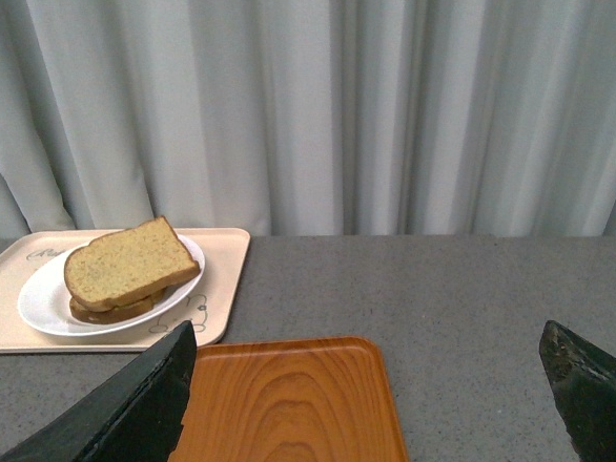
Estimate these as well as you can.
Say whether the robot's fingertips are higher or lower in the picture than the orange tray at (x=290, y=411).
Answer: The robot's fingertips are higher in the picture.
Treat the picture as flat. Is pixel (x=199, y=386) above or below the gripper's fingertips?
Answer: In the picture, pixel (x=199, y=386) is below the gripper's fingertips.
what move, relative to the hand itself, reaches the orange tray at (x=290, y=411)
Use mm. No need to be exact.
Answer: That's 42 mm to the left, 276 mm down and 187 mm forward.
